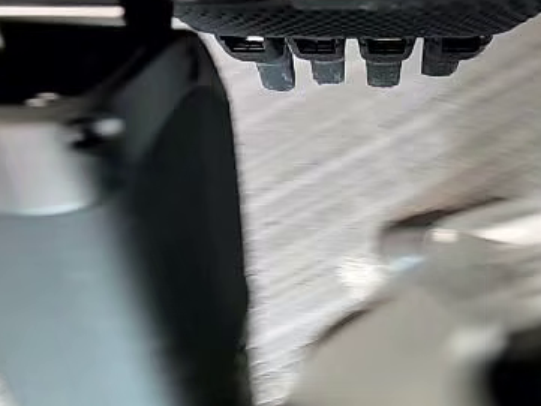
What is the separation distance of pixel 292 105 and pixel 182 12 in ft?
1.796

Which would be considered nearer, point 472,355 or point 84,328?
point 84,328

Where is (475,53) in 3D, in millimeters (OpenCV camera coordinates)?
(46, -33, 93)

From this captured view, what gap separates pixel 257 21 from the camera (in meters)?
0.073

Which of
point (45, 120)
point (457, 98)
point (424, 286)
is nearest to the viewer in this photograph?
point (45, 120)

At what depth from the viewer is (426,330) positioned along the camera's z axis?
0.307 feet

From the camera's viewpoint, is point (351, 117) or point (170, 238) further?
point (351, 117)

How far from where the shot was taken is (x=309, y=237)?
607 millimetres

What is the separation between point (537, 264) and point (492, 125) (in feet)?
1.464

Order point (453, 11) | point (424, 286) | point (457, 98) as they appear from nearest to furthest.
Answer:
point (453, 11) → point (424, 286) → point (457, 98)

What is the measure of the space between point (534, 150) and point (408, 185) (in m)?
0.164

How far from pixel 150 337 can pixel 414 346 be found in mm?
55

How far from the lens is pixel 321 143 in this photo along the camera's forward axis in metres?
0.595

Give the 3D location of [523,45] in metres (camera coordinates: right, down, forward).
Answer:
(0.319, -0.198, 0.518)

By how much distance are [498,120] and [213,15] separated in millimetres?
553

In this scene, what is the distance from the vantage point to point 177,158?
0.186 feet

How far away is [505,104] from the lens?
20.77 inches

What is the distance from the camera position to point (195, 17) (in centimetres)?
6.9

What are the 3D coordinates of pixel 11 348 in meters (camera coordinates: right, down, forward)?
(-0.029, 0.016, 0.059)

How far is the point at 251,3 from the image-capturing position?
6.7cm

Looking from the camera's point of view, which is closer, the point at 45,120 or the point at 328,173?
the point at 45,120

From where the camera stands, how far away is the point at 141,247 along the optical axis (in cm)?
5.4

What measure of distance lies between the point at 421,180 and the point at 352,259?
13.7 centimetres
